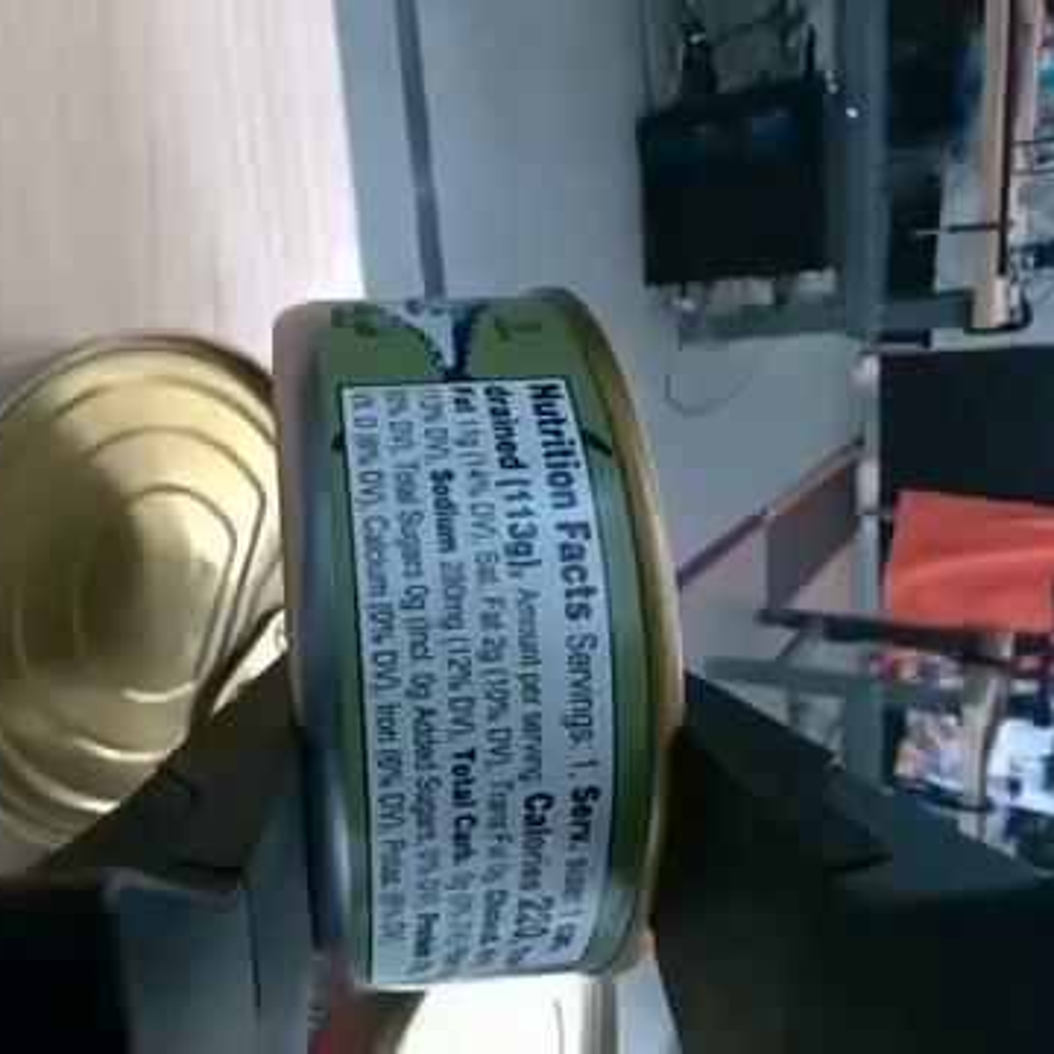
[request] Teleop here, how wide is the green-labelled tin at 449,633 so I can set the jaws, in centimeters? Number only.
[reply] 3
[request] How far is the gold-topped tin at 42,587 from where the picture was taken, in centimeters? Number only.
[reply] 14
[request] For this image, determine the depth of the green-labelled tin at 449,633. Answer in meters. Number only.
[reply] 0.08
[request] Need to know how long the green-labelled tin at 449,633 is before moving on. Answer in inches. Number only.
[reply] 3
